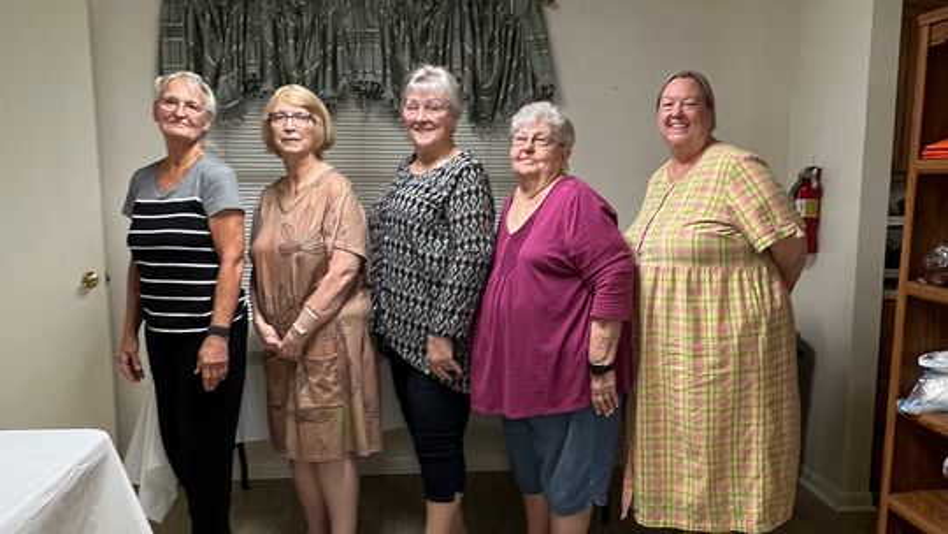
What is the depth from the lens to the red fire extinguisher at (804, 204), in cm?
263.3
